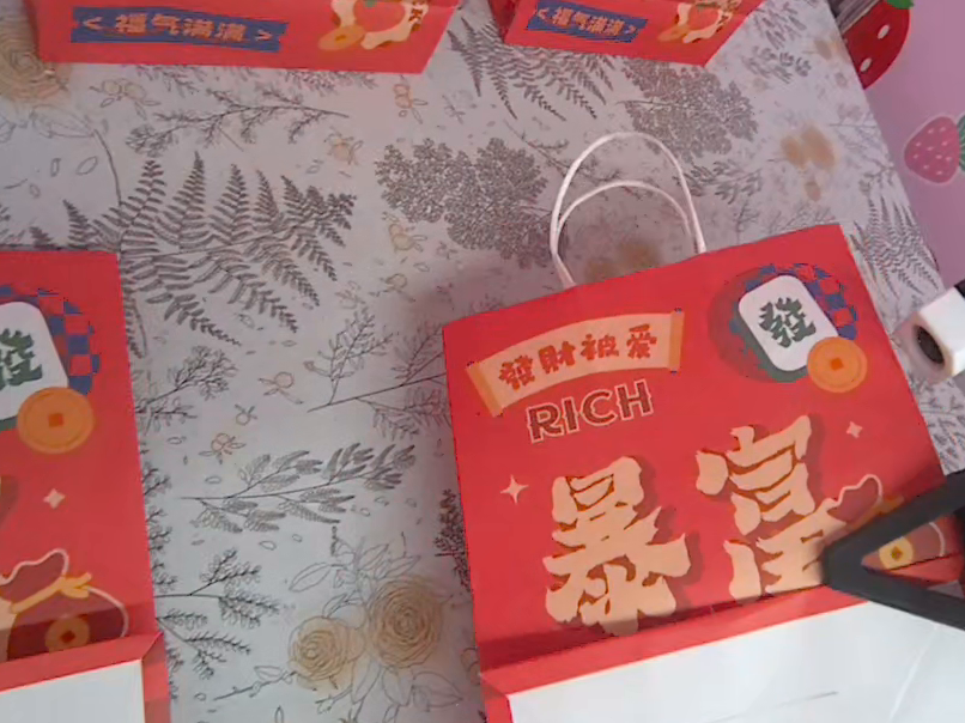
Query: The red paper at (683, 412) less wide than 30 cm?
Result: yes
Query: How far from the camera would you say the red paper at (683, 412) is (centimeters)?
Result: The distance between the lens and the red paper at (683, 412) is 33.8 cm.
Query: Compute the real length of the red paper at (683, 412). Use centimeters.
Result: At its longest, the red paper at (683, 412) measures roughly 19.2 cm.
